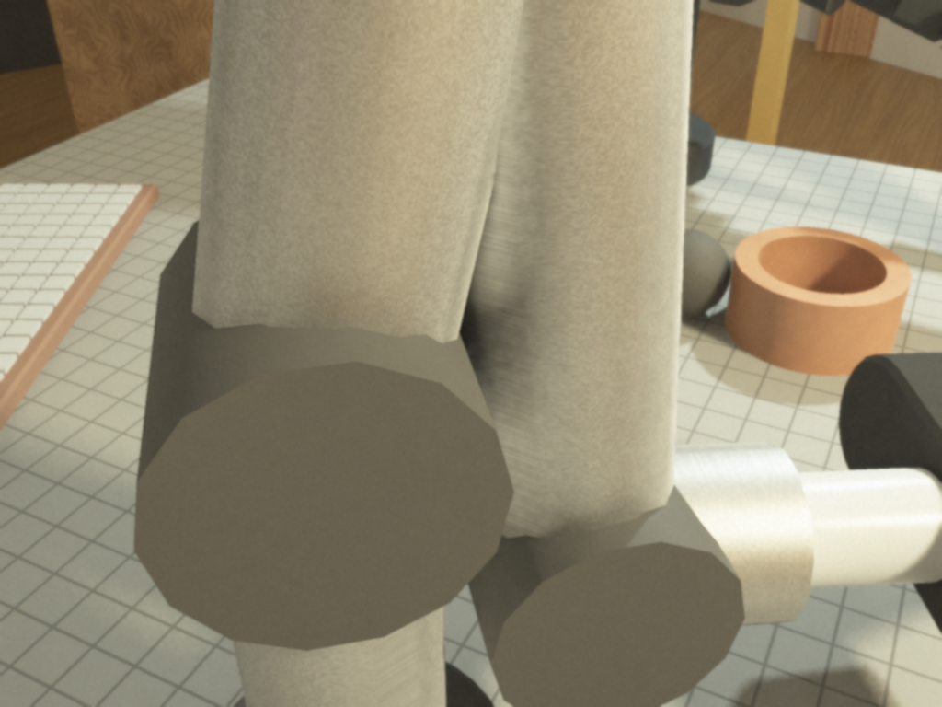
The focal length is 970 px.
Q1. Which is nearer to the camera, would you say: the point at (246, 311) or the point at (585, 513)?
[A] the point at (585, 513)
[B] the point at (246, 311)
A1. [B]

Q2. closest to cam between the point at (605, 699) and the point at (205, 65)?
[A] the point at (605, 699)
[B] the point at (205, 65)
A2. [A]

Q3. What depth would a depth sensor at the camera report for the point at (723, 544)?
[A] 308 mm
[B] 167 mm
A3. [A]

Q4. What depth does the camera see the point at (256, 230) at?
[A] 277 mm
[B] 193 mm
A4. [B]

